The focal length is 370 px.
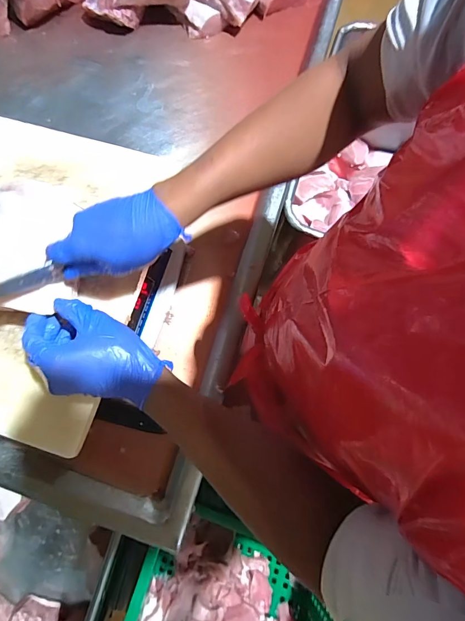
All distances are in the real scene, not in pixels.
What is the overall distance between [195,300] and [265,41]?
0.713m

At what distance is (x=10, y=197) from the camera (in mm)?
387

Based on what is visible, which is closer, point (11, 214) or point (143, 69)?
point (11, 214)

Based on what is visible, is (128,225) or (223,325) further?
(223,325)

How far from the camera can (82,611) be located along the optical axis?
3.549ft

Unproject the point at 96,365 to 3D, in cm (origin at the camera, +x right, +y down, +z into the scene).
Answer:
(-12.9, 4.8, 33.9)

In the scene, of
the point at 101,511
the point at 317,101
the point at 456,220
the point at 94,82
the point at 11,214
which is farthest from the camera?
the point at 94,82

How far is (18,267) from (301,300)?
11.62 inches

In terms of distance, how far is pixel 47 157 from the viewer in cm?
45.8

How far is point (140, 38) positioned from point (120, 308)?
2.358 ft

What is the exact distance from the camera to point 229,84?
75.9 cm

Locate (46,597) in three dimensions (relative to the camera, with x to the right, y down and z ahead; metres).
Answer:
(-0.533, 0.790, 1.087)

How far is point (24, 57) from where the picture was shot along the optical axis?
0.736m

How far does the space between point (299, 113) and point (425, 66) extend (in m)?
0.112

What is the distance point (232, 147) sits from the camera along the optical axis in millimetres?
336

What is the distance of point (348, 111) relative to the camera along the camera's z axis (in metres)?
0.330

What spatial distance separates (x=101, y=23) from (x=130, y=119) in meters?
0.278

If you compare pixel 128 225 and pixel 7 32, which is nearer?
pixel 128 225

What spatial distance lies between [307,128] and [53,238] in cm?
29.5

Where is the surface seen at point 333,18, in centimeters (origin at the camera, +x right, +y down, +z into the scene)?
(22.4, -66.9, 78.0)

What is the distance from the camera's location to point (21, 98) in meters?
0.697

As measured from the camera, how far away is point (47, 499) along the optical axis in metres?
0.535

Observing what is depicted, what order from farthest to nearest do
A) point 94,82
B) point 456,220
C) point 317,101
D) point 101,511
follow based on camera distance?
point 94,82, point 101,511, point 317,101, point 456,220
